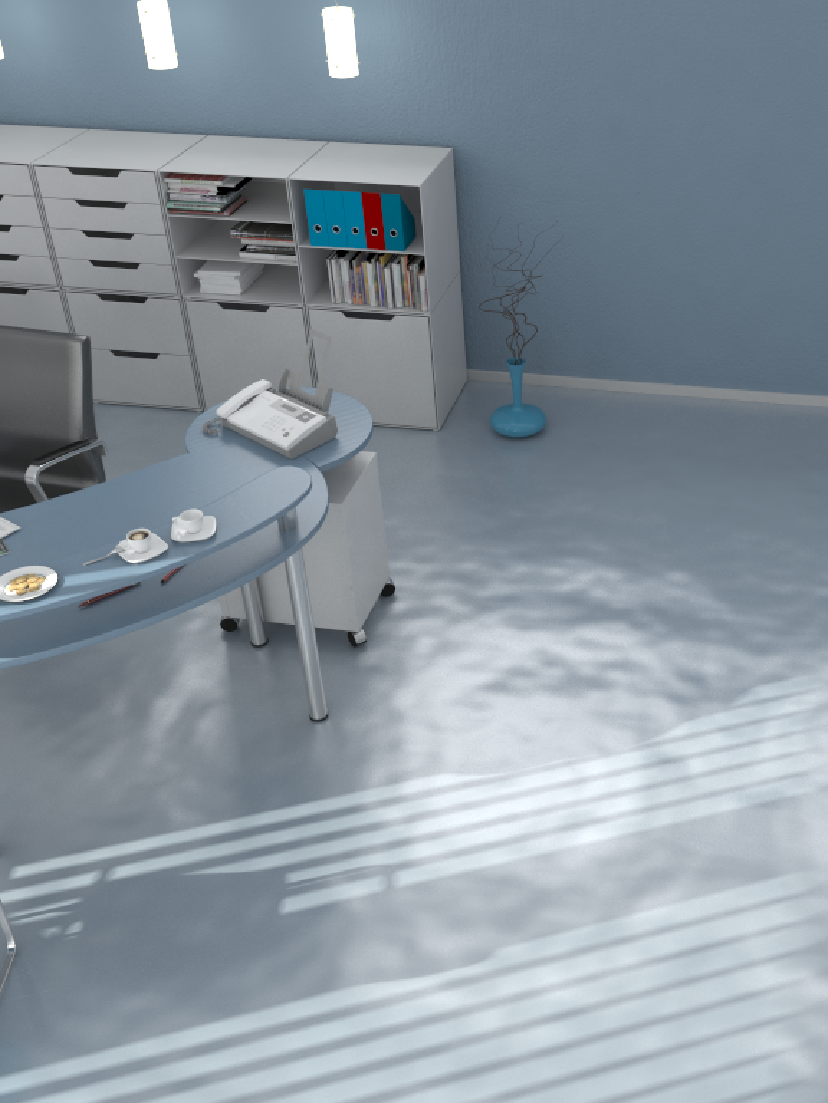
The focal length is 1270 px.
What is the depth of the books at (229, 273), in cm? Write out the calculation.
Edge pixels: (195, 271), (260, 273)
Actual size ≈ 29.3 cm
Size in pixels = √((260 − 195)² + (273 − 271)²) = 65 px
Depth = focal length × actual size ÷ size in pixels = 1270 × 29.3 ÷ 65 = 572.5 cm
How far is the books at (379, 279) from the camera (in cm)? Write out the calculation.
Edge pixels: (378, 258), (378, 306)
Actual size ≈ 21.4 cm
Size in pixels = 306 − 258 = 48 px
Depth = focal length × actual size ÷ size in pixels = 1270 × 21.4 ÷ 48 = 566.2 cm
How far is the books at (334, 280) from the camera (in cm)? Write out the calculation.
Edge pixels: (334, 251), (338, 303)
Actual size ≈ 23.3 cm
Size in pixels = √((338 − 334)² + (303 − 251)²) = 52 px
Depth = focal length × actual size ÷ size in pixels = 1270 × 23.3 ÷ 52 = 569.1 cm
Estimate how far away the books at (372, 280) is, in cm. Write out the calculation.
Edge pixels: (371, 254), (375, 307)
Actual size ≈ 23.6 cm
Size in pixels = √((375 − 371)² + (307 − 254)²) = 53 px
Depth = focal length × actual size ÷ size in pixels = 1270 × 23.6 ÷ 53 = 565.5 cm
